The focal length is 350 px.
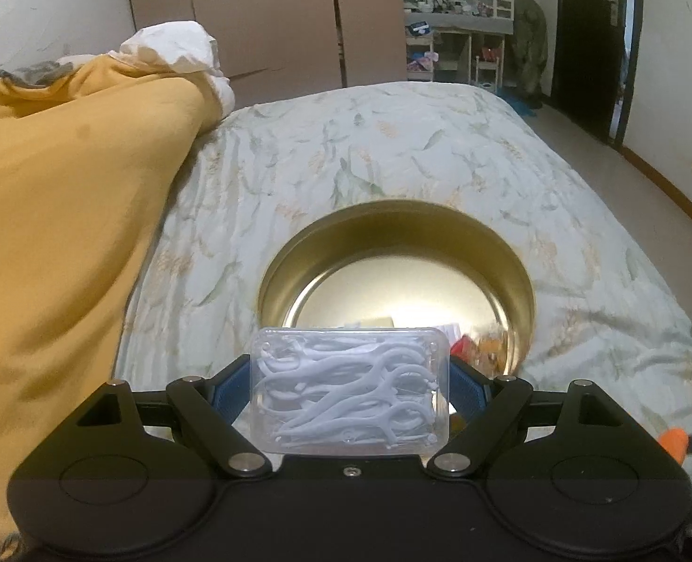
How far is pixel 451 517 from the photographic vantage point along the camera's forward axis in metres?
0.046

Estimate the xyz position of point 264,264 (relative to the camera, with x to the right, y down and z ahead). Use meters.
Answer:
(-0.117, -0.024, 0.496)

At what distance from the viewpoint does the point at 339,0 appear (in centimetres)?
166.6

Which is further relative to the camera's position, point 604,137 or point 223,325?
point 604,137

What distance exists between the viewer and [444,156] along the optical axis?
63.5 centimetres

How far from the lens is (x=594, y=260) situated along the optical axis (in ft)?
1.393

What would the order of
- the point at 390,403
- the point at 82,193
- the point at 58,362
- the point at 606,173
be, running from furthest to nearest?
1. the point at 606,173
2. the point at 82,193
3. the point at 58,362
4. the point at 390,403

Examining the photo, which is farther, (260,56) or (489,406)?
(260,56)

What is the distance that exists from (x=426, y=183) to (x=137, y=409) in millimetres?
573

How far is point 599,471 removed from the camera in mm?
48

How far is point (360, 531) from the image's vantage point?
0.045m

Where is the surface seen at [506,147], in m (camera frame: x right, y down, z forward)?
(0.339, -0.283, 0.649)

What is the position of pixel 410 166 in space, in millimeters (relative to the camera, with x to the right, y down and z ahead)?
(118, -213, 619)

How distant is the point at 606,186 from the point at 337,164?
1.866 m

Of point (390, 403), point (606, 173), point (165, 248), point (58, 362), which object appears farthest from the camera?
point (606, 173)

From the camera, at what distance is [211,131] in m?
0.836

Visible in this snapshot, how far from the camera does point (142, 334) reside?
0.434 m

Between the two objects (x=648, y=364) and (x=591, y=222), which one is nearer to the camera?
(x=648, y=364)

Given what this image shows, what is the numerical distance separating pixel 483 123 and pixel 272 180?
506mm

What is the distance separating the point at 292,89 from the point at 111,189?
196.0 cm

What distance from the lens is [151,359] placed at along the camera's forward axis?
0.403 meters

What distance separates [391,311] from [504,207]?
0.281m

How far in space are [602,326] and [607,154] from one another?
7.693 feet
